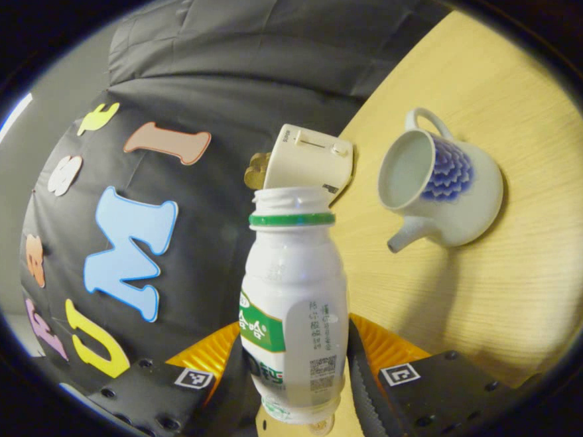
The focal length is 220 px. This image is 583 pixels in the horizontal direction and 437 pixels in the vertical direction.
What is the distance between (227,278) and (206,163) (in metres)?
0.367

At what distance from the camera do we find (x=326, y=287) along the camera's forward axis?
0.086 metres

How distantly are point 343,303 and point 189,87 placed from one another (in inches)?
36.05

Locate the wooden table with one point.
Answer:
[532,249]

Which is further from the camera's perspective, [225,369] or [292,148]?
[292,148]

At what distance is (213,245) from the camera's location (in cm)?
50.6

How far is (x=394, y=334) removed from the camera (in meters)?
0.094

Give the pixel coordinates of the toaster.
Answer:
(309, 159)

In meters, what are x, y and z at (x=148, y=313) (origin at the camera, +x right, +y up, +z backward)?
(-0.391, -0.287, -0.424)

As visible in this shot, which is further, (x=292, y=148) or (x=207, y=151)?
(x=207, y=151)

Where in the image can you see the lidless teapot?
(439, 186)

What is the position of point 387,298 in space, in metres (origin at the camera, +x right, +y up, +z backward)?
(0.109, -0.102, -0.206)

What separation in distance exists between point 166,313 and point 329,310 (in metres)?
0.552

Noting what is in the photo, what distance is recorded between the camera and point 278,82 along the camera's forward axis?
0.584m

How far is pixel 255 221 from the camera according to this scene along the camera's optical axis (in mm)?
94

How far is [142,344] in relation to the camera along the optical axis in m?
0.395

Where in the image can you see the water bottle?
(292,302)

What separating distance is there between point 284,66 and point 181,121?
397mm

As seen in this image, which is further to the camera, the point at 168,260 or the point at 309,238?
the point at 168,260

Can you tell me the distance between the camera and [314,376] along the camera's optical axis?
0.081m

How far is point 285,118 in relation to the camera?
62.7 centimetres
